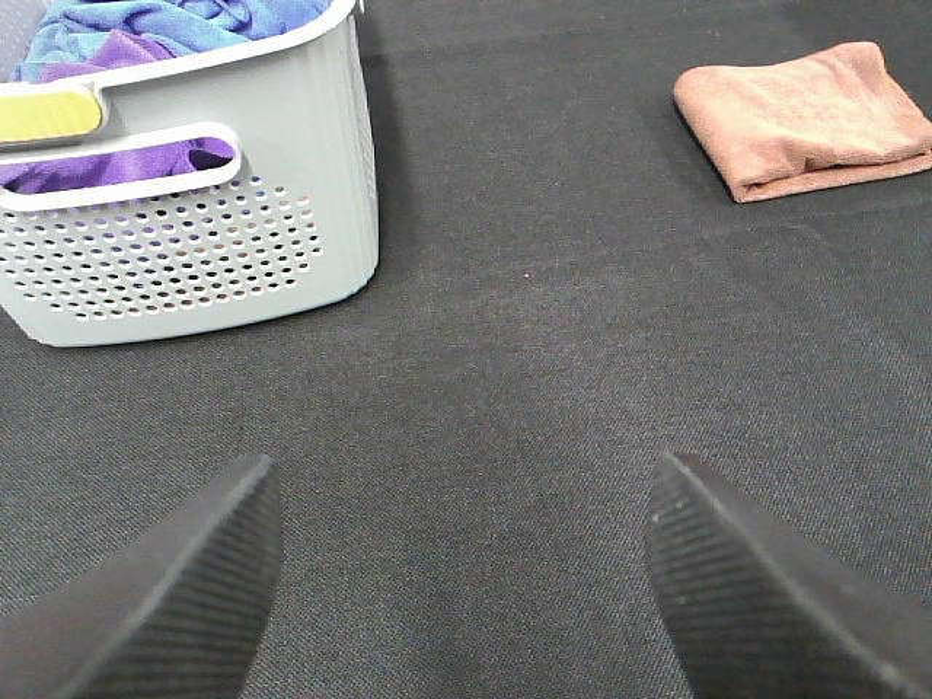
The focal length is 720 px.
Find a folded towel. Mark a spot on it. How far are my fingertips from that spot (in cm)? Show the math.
Where the fingertips would meet: pixel (462, 506), depth ~ 12.1 cm
Folded towel: pixel (808, 120), depth ~ 54.8 cm
Ahead = object depth - fingertip depth = 54.8 - 12.1 = 42.7 cm
Right of the fingertips ~ 26.1 cm
Down from the fingertips ~ -18.1 cm
Distance = sqrt(ahead**2 + right**2 + down**2) = sqrt(42.7**2 + 26.1**2 + (-18.1)**2) = 53.2 cm
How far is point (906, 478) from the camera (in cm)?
38.4
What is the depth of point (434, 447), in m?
0.406
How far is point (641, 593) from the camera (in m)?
0.351
